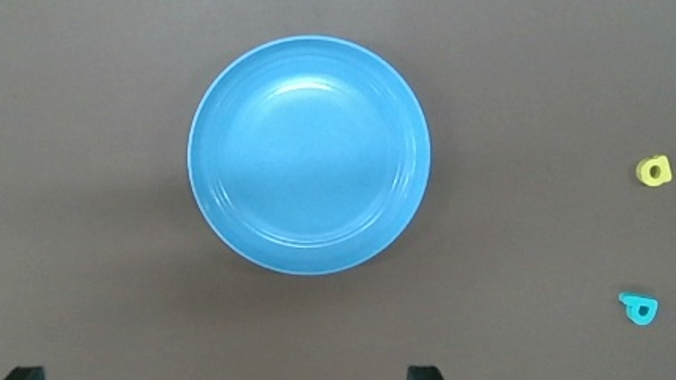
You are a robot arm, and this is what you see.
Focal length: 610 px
Find the true width of the blue plate. In mm, please.
197

Please report the distance between the lens and the blue plate. In mm, please.
514

